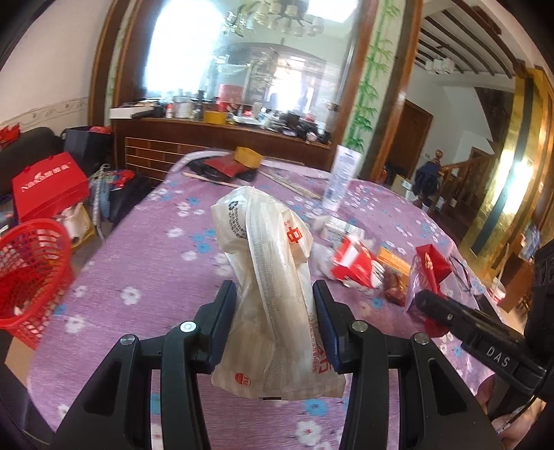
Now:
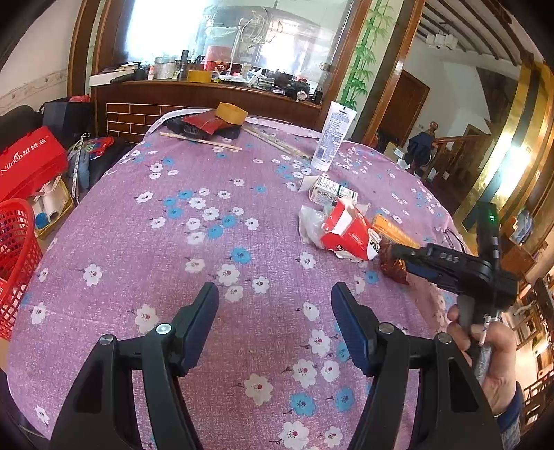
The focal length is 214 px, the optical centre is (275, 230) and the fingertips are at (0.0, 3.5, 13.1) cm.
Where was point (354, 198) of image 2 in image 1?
[360, 234]
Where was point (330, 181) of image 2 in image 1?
[338, 220]
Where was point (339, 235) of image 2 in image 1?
[346, 267]
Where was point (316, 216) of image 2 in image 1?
[326, 251]
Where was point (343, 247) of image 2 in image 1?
[350, 277]
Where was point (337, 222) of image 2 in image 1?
[344, 255]
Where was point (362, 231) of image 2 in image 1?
[366, 263]
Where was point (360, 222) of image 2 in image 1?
[365, 255]
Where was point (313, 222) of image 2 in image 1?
[324, 256]
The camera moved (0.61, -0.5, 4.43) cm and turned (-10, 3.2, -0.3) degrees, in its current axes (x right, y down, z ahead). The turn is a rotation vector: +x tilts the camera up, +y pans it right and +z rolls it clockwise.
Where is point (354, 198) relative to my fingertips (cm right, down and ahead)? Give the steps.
Match in image 1: (360, 234)
Lens distortion: small
Corrected for the turn = (360, 234) rotated by (10, -3.2, 0.3) degrees = (347, 197)
Parallax in x = 347 - 354 = -7 px, too small to triangulate
Depth ≈ 33.5 cm
Right of the camera ≈ 13.0 cm
Down from the camera ≈ -5.3 cm
From the fingertips = (right, down, depth) - fingertips = (13.0, -5.3, 33.5) - (0.0, 3.5, 13.1) = (13.0, -8.8, 20.4) cm
Would closing now pinch that exact spot? no
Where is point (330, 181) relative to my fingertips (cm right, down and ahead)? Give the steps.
Match in image 1: (338, 220)
Lens distortion: small
Corrected for the turn = (338, 220) rotated by (10, -3.2, 0.3) degrees = (327, 183)
Parallax in x = 327 - 330 = -3 px, too small to triangulate
Depth ≈ 35.3 cm
Right of the camera ≈ 9.5 cm
Down from the camera ≈ -8.4 cm
From the fingertips = (right, down, depth) - fingertips = (9.5, -8.4, 35.3) - (0.0, 3.5, 13.1) = (9.5, -11.9, 22.2) cm
Would closing now pinch that exact spot? no
